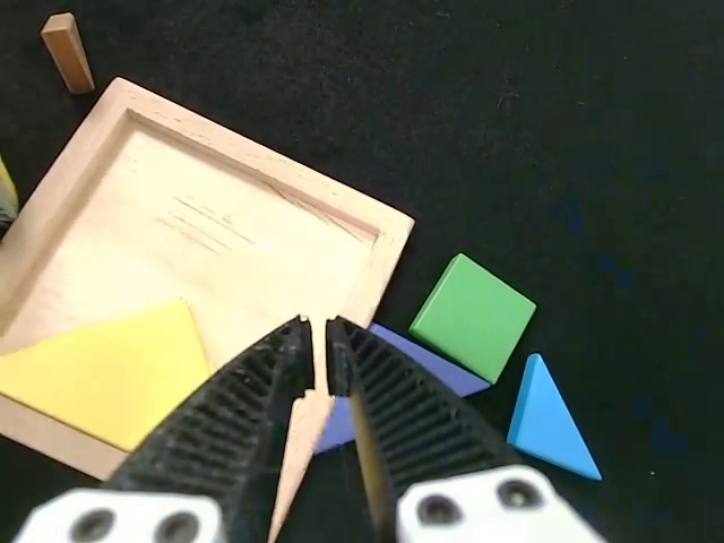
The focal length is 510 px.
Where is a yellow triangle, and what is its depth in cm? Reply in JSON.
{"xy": [109, 379], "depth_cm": 16.6}
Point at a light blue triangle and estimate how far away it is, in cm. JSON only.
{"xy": [544, 430], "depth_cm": 18.2}
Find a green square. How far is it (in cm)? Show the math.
Pixel: (473, 317)
Endpoints: (432, 291), (516, 342)
Span in pixels = √((516 − 432)² + (342 − 291)²) = 98 px
Real span ≈ 3.6 cm
Distance from the camera = focal length × real span / span in pixels = 510 × 3.6 / 98 = 18.7 cm
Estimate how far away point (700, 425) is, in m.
0.200
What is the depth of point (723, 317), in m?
0.214
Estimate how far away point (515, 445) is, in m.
0.178
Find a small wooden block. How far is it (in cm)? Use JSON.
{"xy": [61, 36], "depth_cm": 16.6}
